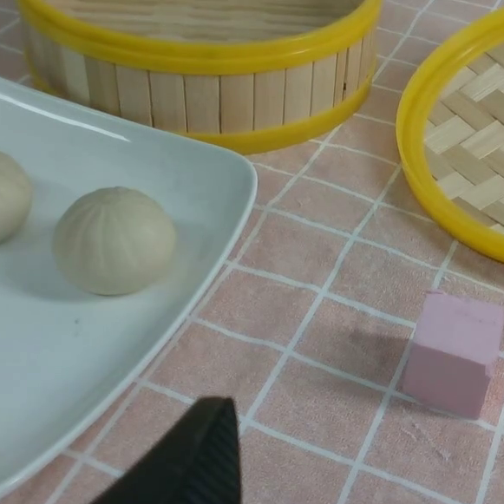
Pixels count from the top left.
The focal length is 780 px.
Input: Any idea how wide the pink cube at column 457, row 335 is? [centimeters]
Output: 3 centimeters
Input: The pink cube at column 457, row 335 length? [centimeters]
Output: 5 centimeters
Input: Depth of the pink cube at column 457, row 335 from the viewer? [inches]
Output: 13 inches
